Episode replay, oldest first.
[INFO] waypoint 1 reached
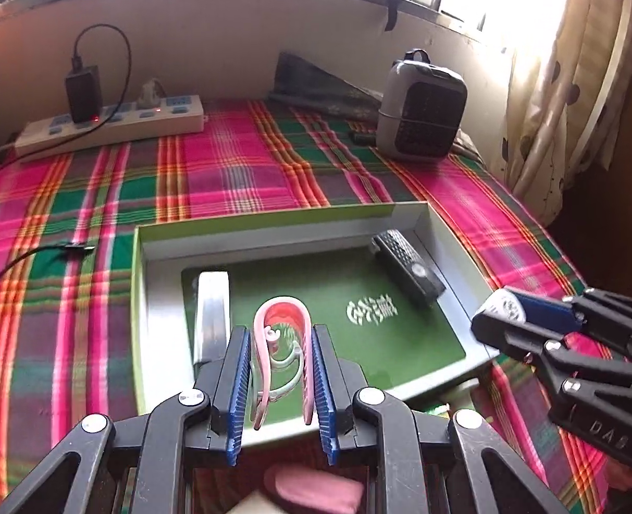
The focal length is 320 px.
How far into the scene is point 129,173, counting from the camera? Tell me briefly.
Somewhere near 27.7 cm.
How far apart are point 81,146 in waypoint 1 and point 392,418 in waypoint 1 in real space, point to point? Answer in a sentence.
I'd say 40.8 cm.
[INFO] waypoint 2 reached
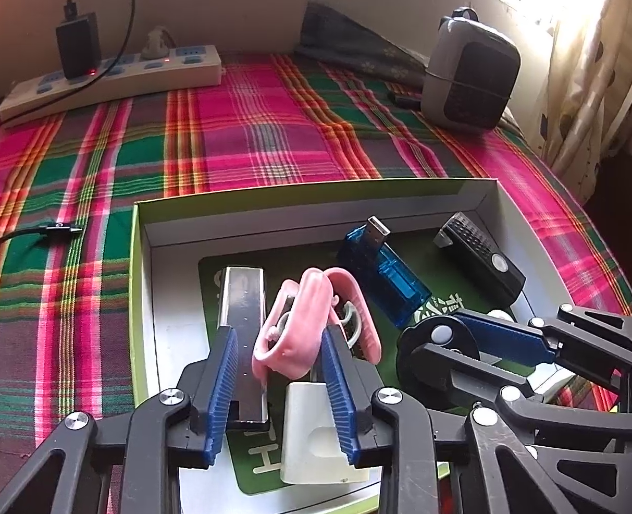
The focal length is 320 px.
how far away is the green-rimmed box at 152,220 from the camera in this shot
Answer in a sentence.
It's roughly 14.2 cm from the lens.
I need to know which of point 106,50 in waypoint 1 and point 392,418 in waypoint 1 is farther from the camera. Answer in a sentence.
I think point 106,50 in waypoint 1.
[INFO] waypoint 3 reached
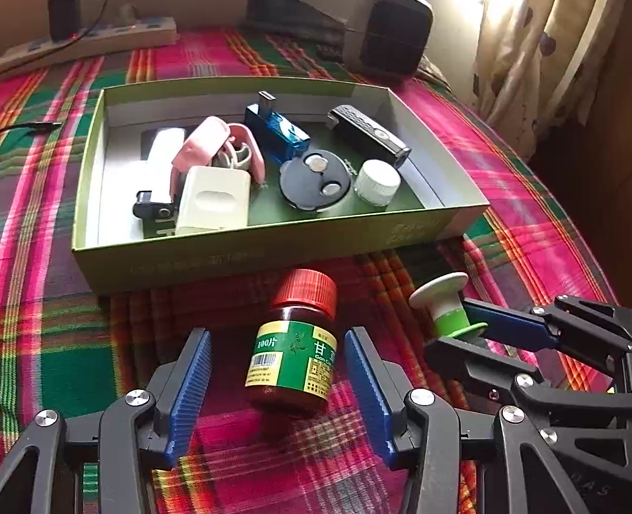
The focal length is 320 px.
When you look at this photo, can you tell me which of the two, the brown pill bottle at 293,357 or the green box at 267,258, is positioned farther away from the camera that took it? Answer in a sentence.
The green box sits farther back.
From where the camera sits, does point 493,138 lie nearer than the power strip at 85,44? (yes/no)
No.
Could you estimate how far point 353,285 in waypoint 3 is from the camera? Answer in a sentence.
I'd estimate 16.8 cm.
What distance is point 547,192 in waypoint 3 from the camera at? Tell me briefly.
35.2 cm or so.
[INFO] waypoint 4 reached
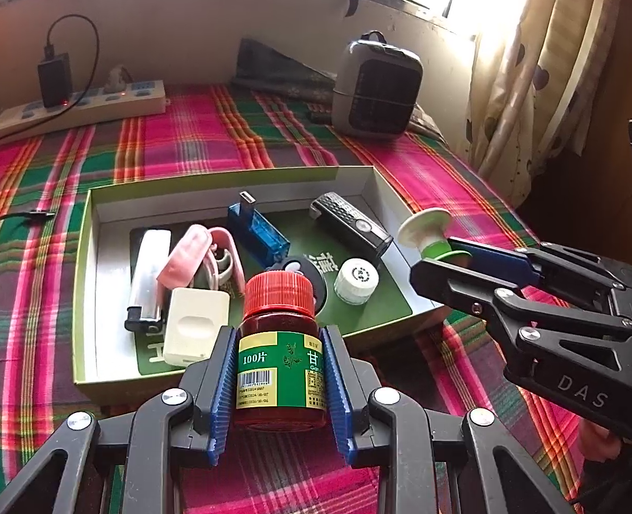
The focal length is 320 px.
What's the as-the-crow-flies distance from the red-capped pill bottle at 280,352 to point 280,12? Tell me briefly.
Straight line: 51.4 cm.
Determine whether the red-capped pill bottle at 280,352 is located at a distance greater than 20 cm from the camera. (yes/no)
No.
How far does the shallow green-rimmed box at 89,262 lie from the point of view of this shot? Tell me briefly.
Depth: 16.6 cm.
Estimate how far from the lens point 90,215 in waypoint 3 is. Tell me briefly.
About 12.6 cm.
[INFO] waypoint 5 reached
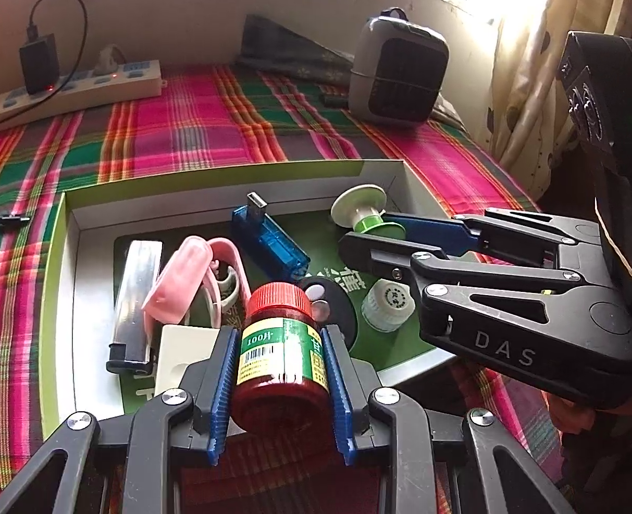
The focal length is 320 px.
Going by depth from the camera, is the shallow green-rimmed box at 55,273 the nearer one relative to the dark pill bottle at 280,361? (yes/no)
No.
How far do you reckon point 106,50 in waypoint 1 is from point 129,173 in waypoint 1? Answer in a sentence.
It comes to 22.6 cm.
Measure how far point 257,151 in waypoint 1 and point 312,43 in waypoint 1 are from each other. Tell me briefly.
About 23.0 cm.
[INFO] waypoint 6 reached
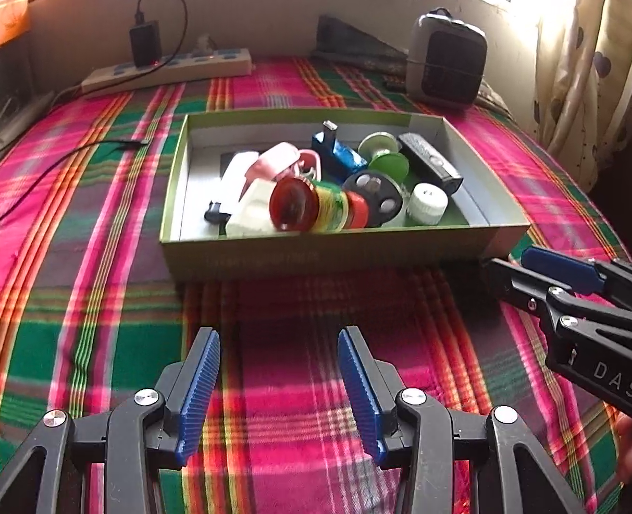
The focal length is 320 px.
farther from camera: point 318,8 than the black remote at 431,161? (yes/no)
Yes.
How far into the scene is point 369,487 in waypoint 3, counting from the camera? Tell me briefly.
Estimated at 11.0 cm.
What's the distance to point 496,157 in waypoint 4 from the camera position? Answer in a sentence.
Point 496,157 in waypoint 4 sits about 53.6 cm away.
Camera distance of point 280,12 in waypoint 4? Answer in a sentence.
Point 280,12 in waypoint 4 sits about 39.7 cm away.
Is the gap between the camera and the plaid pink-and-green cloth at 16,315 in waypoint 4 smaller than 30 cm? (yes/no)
Yes.
